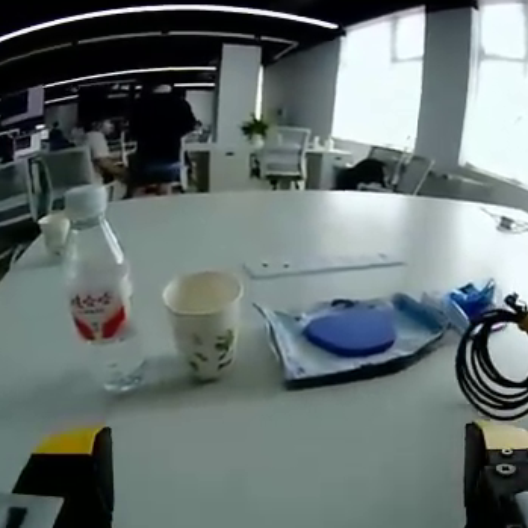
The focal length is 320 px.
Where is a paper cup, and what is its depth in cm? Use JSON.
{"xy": [204, 321], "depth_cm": 24.5}
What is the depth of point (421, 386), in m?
0.29
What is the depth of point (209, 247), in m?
0.56
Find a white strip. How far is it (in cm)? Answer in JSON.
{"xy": [324, 264], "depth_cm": 52.7}
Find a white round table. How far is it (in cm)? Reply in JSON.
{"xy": [264, 524], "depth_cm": 16.9}
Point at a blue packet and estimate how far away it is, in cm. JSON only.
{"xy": [468, 298], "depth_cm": 39.3}
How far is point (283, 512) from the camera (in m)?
0.18
